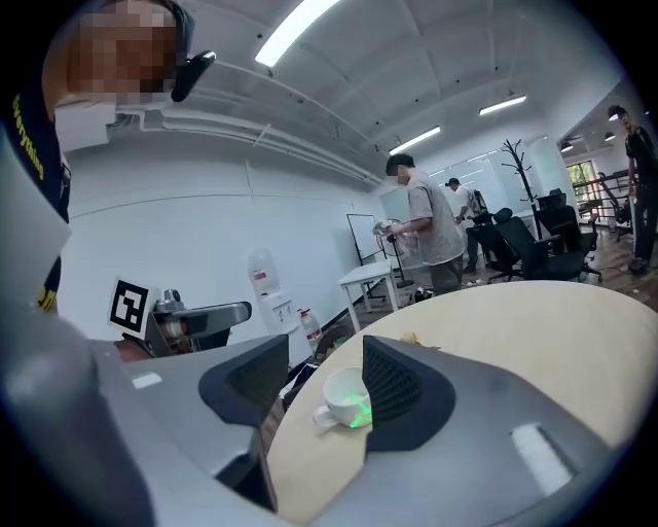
The vector from the cup at <344, 398> to pixel <436, 344> has a length of 0.30 meters.
Measured from the camera, the cup at <344, 398> is 0.28 meters away.
Of pixel <249, 141> and pixel <326, 223>, the shallower in depth is pixel <249, 141>.
Comparing how far pixel <384, 288> and pixel <299, 393> are from the camera, the farther is pixel <384, 288>.
The picture puts pixel <209, 224> at a depth of 1.44 meters.
